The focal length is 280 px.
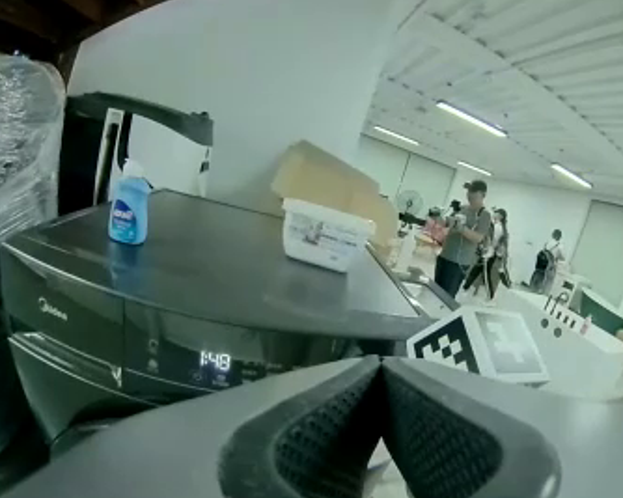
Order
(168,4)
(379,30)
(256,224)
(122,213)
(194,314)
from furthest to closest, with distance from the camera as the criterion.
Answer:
(379,30) → (168,4) → (256,224) → (122,213) → (194,314)

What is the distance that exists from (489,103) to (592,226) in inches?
134.57

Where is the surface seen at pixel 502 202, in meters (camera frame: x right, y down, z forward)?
(3.999, -0.951, 4.993)

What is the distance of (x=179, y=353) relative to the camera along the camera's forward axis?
294mm

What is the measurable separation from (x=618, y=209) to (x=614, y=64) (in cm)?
396.0

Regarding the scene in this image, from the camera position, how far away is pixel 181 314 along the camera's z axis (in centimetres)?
28.3

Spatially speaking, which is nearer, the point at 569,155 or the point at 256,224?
the point at 256,224

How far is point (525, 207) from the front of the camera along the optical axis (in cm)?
458.6

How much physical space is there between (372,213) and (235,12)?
4.428 ft

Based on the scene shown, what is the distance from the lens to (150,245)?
405 mm

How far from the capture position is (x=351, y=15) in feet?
4.47

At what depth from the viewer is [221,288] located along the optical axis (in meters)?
0.35

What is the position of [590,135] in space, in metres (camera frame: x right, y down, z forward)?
(3.354, -1.372, 2.216)

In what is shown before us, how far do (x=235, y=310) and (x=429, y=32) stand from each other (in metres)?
2.67

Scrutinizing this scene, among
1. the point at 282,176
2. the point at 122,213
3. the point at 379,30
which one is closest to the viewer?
the point at 122,213

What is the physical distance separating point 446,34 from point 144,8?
2282 millimetres

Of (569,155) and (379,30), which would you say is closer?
(379,30)

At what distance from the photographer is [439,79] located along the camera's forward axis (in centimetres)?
294.6

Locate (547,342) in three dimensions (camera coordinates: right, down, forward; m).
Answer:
(2.290, 1.009, 2.146)

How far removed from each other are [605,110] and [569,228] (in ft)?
9.88

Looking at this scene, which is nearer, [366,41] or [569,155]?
[366,41]

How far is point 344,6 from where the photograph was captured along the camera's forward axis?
4.368 feet

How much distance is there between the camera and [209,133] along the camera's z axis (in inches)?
50.27
